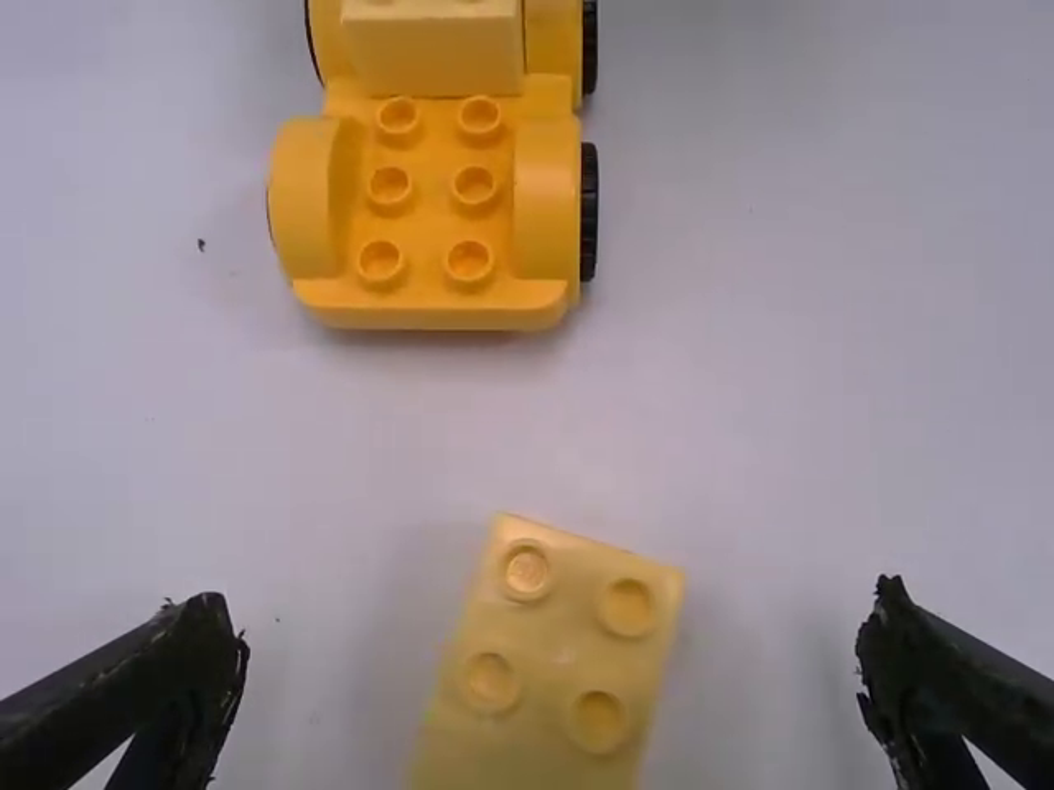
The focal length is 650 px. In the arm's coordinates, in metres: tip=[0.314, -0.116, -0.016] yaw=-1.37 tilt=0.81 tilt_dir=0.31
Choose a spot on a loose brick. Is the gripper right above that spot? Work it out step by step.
Loose brick: pixel (560, 667)
Where the gripper would land: (546, 634)
Error right in the picture: about 0.002 m
Error up in the picture: about -0.005 m
Picture right, in the arm's axes = (cos(yaw), sin(yaw)) = (cos(-1.37), sin(-1.37)) = (0.199, -0.980)
Picture up, in the arm's axes = (-sin(yaw), cos(yaw)) = (0.980, 0.199)
Move = error right * picture right + error up * picture up = 0.002 * (0.199, -0.980) + (-0.005) * (0.980, 0.199) = (-0.005, -0.003) m
Goal = tip + move = (0.314, -0.116) + (-0.005, -0.003) = (0.309, -0.119) m
Distance to move = sqrt((-0.005)^2 + (-0.003)^2) = 0.006 m
Lined up (within 0.02 m)? 0.006 < 0.02, so yes
